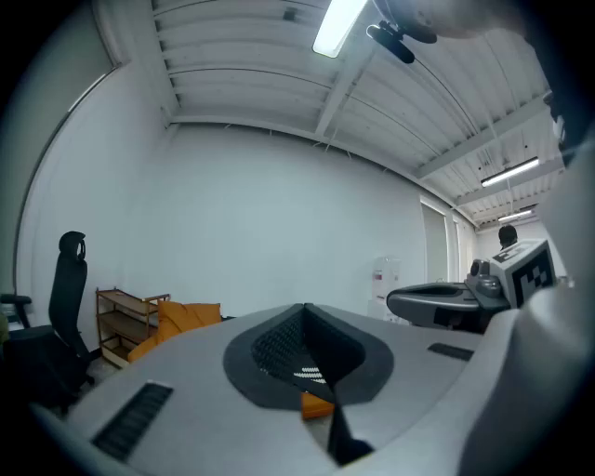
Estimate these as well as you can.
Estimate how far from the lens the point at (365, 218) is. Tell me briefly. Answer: Estimated at 1.67 metres.
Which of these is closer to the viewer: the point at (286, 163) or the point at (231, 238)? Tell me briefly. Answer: That would be the point at (231, 238).
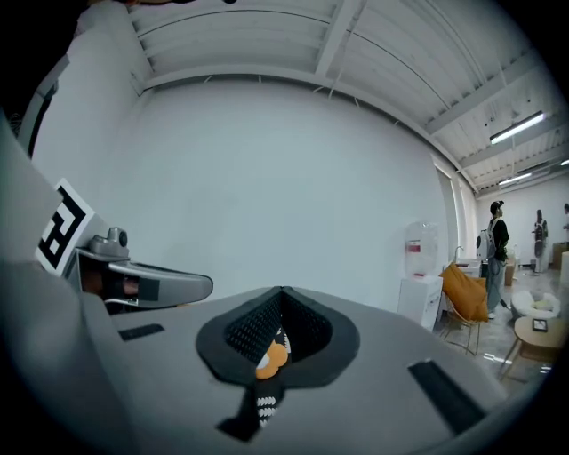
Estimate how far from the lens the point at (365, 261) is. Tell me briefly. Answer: Estimated at 0.86 metres.
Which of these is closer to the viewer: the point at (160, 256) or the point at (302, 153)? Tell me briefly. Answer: That would be the point at (160, 256).
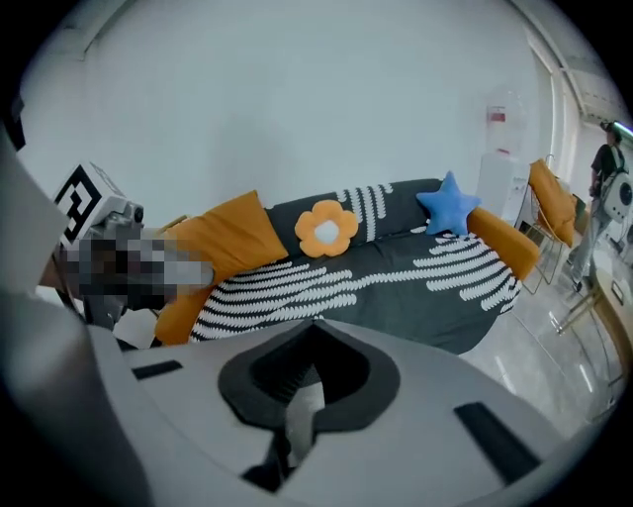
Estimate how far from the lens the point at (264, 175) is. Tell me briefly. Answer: Estimated at 0.69 metres.
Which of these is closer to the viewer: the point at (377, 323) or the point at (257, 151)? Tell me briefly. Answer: That would be the point at (377, 323).
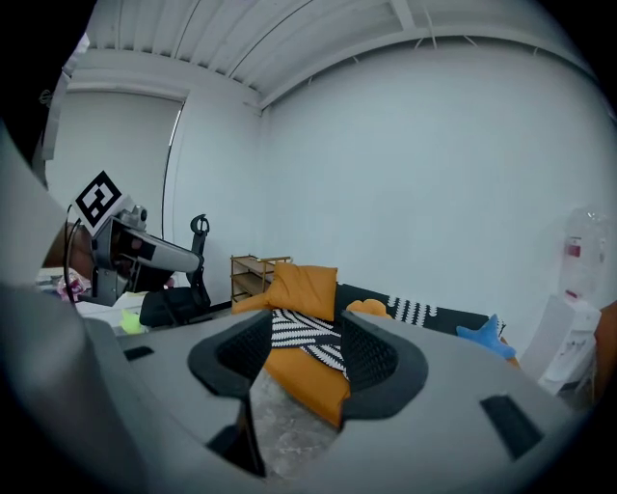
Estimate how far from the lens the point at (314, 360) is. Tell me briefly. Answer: Estimated at 0.65 metres.
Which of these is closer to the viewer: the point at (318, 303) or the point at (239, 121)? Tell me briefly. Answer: That would be the point at (318, 303).
